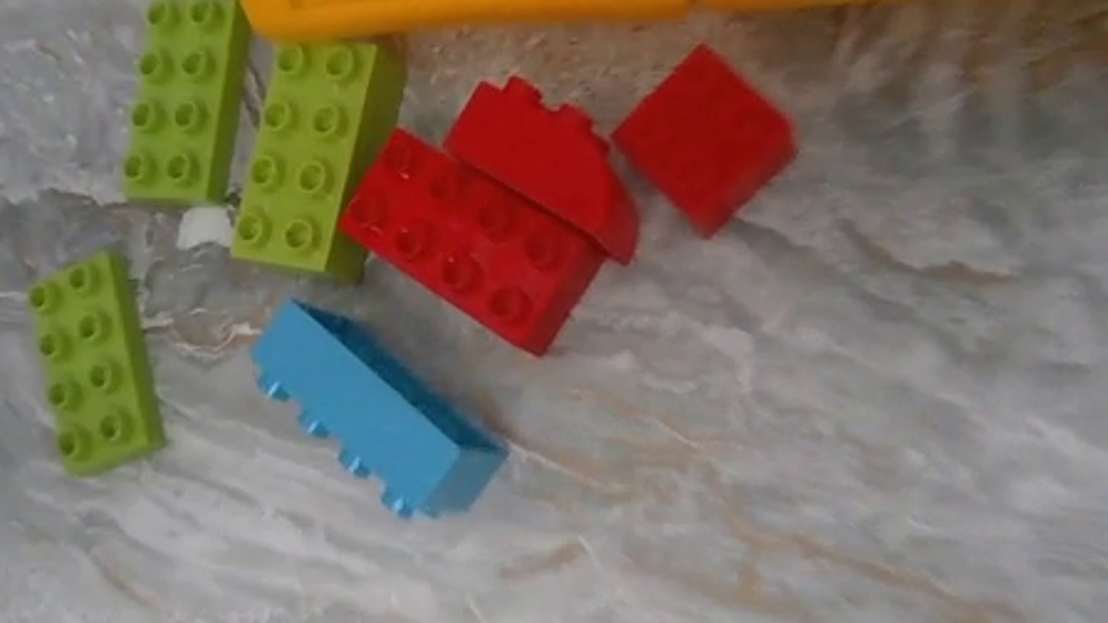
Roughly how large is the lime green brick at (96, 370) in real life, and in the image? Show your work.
Real span ≈ 6.4 cm
Edge pixels: (76, 266), (115, 465)
Span in the image = √((115 − 76)² + (465 − 266)²) = 203 px
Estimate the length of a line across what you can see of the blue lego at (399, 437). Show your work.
Real span ≈ 6.9 cm
Edge pixels: (267, 326), (474, 500)
Span in the image = √((474 − 267)² + (500 − 326)²) = 270 px
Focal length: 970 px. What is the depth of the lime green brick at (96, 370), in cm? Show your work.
Distance = focal length × real span ÷ span in the image = 970 × 6.4 ÷ 203 = 30.6 cm
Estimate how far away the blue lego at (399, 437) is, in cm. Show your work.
Distance = focal length × real span ÷ span in the image = 970 × 6.9 ÷ 270 = 24.8 cm
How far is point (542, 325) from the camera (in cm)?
24.3
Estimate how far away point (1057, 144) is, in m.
0.221
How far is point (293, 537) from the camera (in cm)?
27.6
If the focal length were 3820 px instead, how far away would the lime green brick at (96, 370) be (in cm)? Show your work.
Distance = focal length × real span ÷ span in the image = 3820 × 6.4 ÷ 203 = 120.4 cm
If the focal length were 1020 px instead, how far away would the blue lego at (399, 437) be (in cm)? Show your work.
Distance = focal length × real span ÷ span in the image = 1020 × 6.9 ÷ 270 = 26.1 cm
